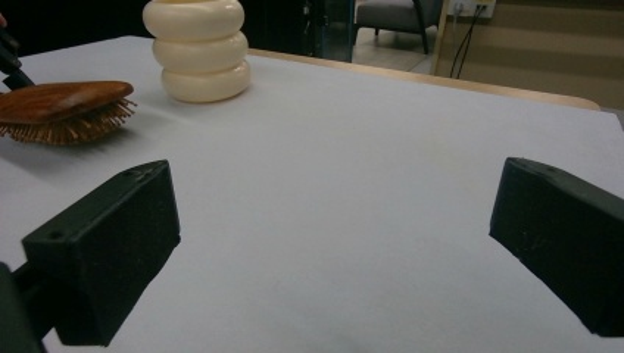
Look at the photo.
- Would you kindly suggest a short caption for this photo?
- Open gripper over a white tabletop
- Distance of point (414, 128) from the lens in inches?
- 11.8 inches
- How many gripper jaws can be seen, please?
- Two jaws
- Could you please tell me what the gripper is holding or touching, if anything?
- The gripper is open and isn't holding anything.
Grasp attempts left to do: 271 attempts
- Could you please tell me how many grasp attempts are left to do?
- There are 271 grasp attempts left to do.
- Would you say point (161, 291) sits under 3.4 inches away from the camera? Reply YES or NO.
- NO
